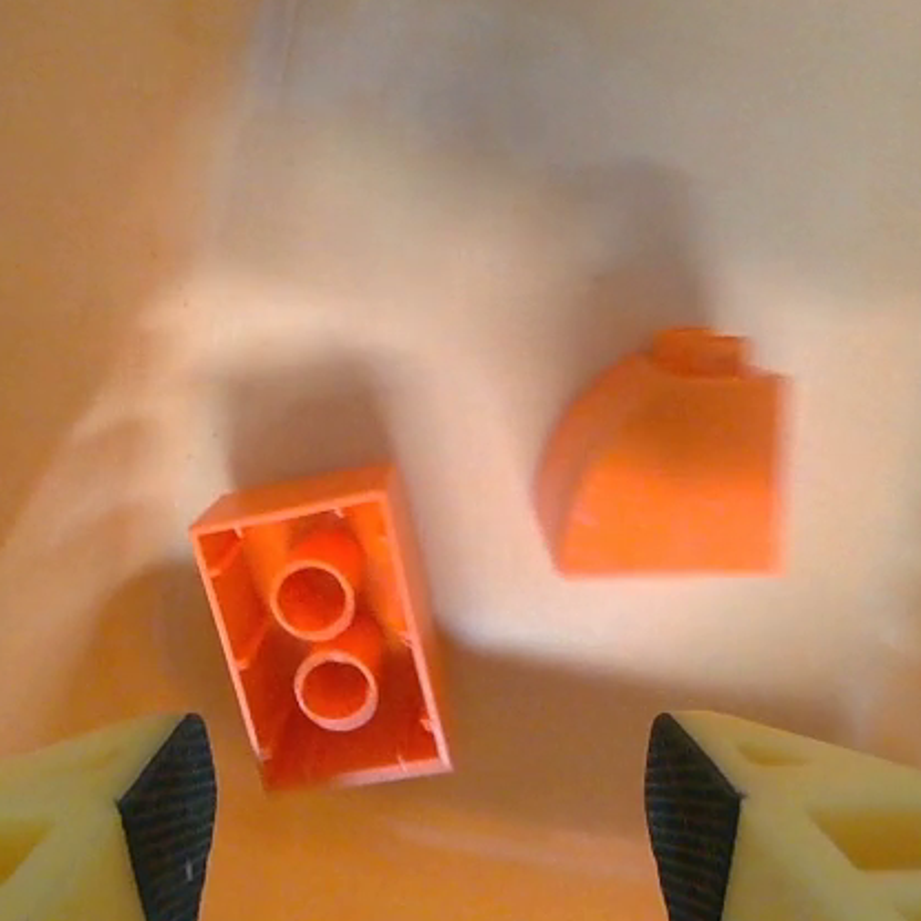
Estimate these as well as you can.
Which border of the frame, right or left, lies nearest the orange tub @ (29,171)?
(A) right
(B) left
B
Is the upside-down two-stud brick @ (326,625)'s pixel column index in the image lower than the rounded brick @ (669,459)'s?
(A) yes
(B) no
A
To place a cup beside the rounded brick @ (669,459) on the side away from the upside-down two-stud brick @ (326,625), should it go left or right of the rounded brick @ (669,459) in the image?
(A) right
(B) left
A
